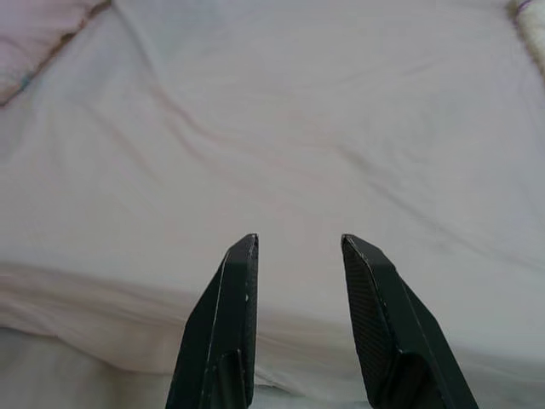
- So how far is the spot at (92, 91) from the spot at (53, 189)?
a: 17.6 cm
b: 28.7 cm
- a
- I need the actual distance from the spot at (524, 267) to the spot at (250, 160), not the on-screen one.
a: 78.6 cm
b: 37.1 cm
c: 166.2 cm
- b
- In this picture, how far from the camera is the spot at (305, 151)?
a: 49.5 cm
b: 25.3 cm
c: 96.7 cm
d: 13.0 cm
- a
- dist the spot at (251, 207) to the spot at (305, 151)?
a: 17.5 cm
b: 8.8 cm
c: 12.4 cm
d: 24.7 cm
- c
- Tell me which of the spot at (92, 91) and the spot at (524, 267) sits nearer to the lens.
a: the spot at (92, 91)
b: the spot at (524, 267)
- b
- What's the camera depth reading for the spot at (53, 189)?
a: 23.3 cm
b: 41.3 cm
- b
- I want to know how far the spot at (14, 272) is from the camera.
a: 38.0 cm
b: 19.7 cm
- a
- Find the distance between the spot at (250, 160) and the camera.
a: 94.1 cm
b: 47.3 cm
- b
